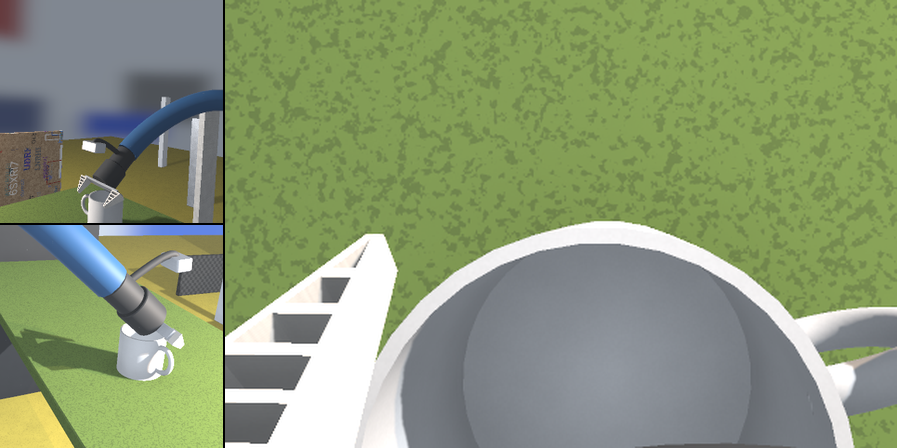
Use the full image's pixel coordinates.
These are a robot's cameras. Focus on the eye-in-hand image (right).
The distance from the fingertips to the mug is 8 cm.
